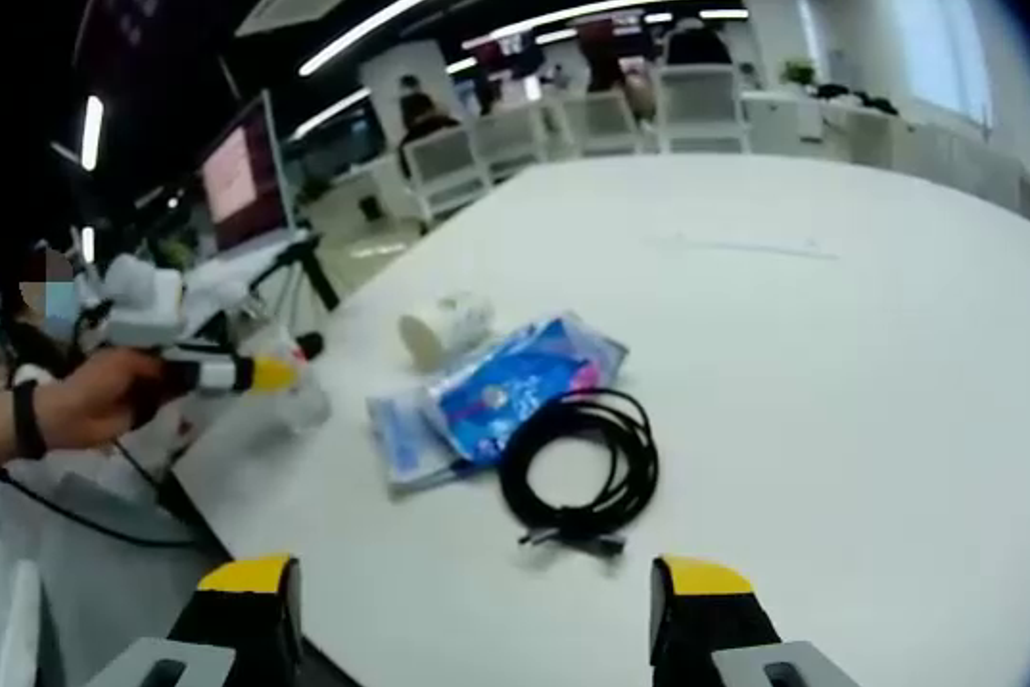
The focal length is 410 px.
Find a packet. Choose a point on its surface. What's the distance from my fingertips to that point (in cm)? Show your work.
Where the fingertips would meet: pixel (493, 548), depth ≈ 12.8 cm
Packet: pixel (501, 386), depth ≈ 32.2 cm
Forward = object depth - fingertip depth = 32.2 - 12.8 = 19.4 cm
Right of the fingertips ≈ 2.2 cm
Down from the fingertips ≈ -5.2 cm
Total distance = √(forward² + right² + down²) = √(19.4² + 2.2² + (-5.2)²) = 20.2 cm
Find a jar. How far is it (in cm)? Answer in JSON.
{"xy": [290, 413], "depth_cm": 39.0}
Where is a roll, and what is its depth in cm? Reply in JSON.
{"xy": [445, 329], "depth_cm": 38.5}
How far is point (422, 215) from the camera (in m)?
2.411
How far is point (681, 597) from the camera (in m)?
0.076
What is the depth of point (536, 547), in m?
0.234
